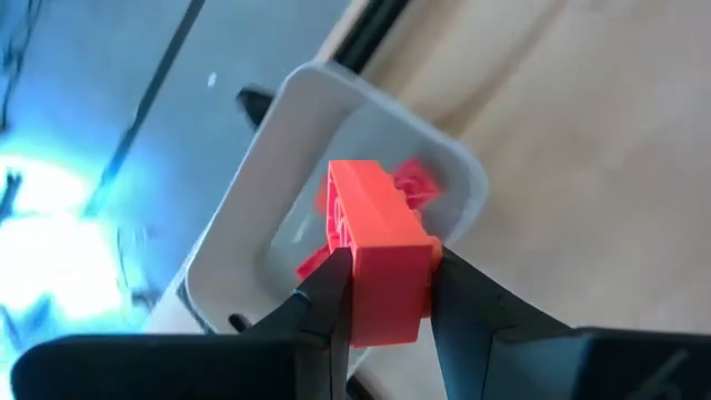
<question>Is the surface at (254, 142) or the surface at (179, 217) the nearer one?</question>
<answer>surface at (254, 142)</answer>
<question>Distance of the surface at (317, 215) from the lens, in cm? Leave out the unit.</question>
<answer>30.6</answer>
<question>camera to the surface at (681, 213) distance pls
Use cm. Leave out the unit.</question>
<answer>20.8</answer>
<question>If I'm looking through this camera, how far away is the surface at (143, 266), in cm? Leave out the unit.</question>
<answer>175.7</answer>
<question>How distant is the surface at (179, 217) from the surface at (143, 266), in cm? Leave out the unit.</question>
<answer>36.0</answer>
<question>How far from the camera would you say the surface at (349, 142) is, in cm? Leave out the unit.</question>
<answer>29.3</answer>
